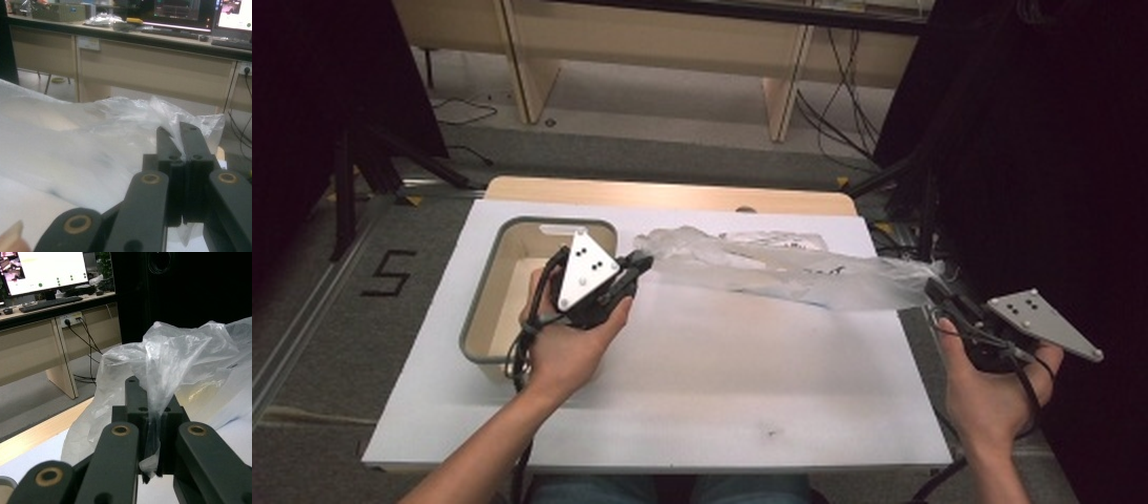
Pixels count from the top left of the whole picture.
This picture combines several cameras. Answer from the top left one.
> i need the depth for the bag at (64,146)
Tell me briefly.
The bag at (64,146) sits 7.4 inches from the camera.
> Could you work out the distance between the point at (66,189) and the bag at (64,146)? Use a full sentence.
The segment joining the point at (66,189) and the bag at (64,146) has a length of 1.3 inches.
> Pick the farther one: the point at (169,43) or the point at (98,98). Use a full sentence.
Of the point at (169,43) and the point at (98,98), the one sitting further away is the point at (98,98).
